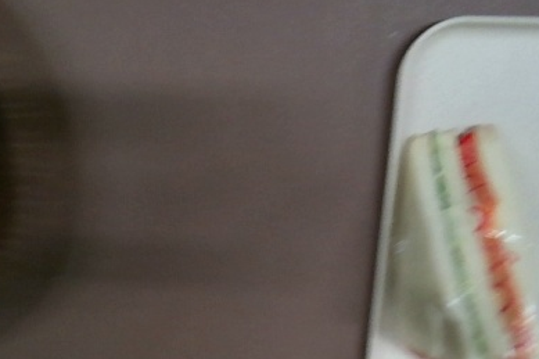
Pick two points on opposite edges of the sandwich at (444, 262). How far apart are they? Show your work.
True size ≈ 8.0 cm
Opposite edges: (387, 274), (520, 248)
Size in pixels = √((520 − 387)² + (274 − 248)²) = 136 px
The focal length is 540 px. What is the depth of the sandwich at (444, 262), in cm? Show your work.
Distance = focal length × true size ÷ size in pixels = 540 × 8.0 ÷ 136 = 31.8 cm
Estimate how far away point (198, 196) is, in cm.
35.2
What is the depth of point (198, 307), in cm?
37.8
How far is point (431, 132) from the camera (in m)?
0.324
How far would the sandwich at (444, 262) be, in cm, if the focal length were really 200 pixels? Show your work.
Distance = focal length × true size ÷ size in pixels = 200 × 8.0 ÷ 136 = 11.8 cm
